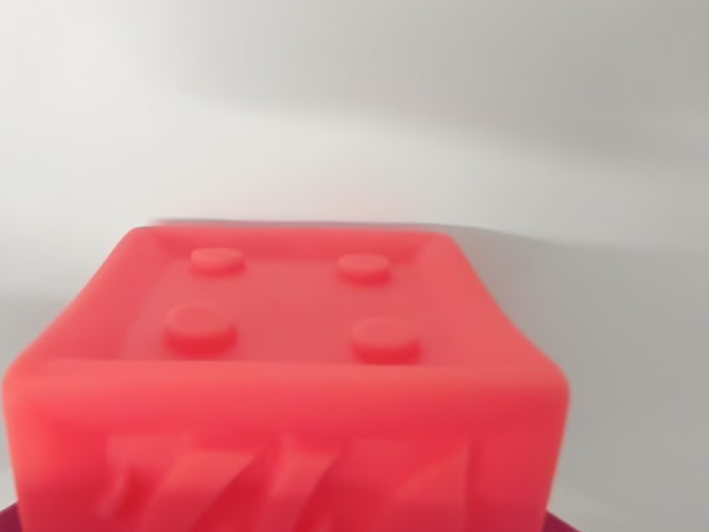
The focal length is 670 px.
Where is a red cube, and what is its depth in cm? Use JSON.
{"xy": [252, 396], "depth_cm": 6.5}
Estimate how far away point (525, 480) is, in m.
0.071
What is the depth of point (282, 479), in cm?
6.8
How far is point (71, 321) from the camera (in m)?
0.074
